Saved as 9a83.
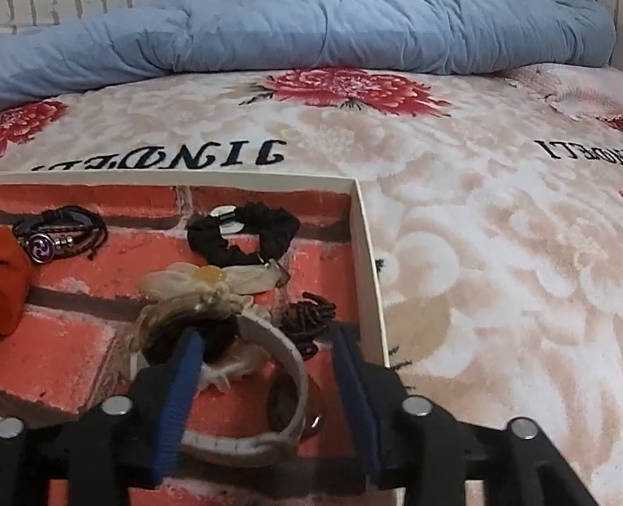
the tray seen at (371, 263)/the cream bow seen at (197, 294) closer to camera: cream bow
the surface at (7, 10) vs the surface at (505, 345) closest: surface at (505, 345)
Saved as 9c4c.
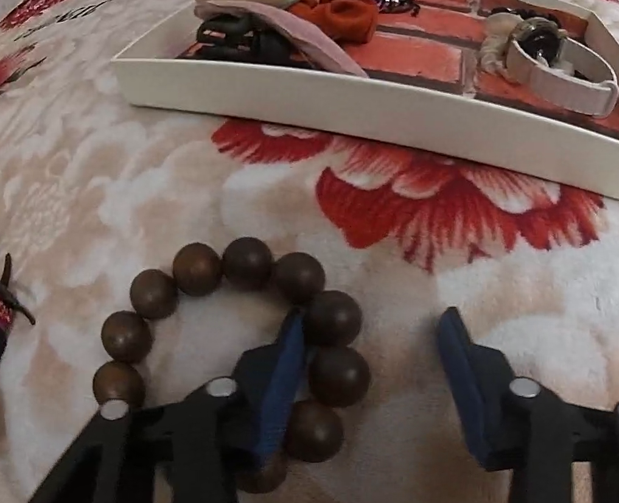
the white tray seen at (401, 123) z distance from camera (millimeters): 158
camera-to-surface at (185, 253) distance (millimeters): 133
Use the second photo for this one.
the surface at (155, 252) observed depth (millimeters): 153
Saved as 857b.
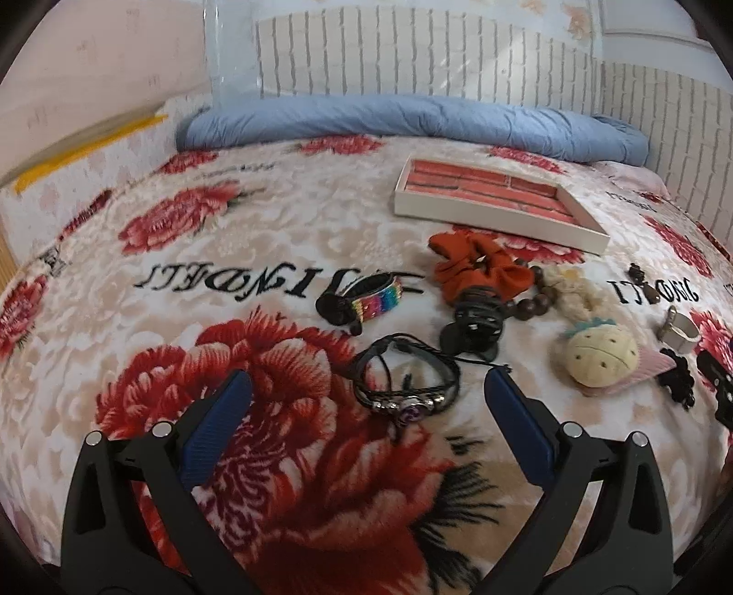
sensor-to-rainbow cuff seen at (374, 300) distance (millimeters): 217
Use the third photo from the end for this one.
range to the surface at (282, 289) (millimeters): 209
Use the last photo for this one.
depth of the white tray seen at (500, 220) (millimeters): 335
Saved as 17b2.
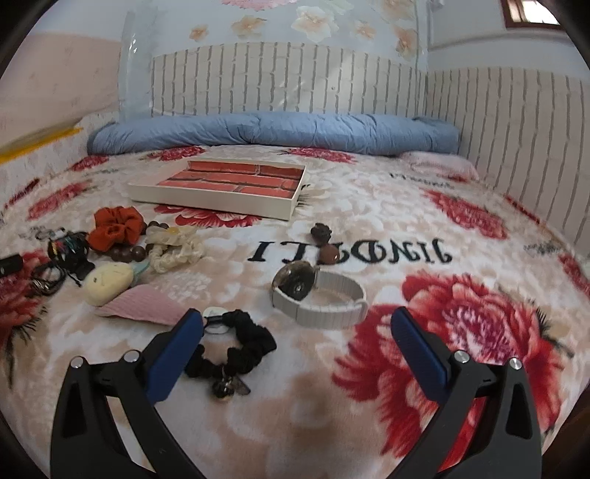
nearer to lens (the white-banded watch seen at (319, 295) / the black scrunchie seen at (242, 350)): black scrunchie
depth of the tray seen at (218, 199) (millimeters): 341
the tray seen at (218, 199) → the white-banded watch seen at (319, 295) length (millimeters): 228
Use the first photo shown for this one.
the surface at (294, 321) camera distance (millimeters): 178
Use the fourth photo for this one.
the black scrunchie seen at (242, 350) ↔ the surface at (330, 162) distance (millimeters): 667
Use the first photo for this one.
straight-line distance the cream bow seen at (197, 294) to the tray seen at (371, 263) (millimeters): 83
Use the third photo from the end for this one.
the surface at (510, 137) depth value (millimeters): 141
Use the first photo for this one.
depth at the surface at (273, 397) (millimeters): 157
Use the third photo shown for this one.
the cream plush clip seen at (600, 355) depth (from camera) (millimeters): 141
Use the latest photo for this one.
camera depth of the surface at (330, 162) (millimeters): 696
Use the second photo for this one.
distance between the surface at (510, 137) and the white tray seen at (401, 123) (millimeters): 50
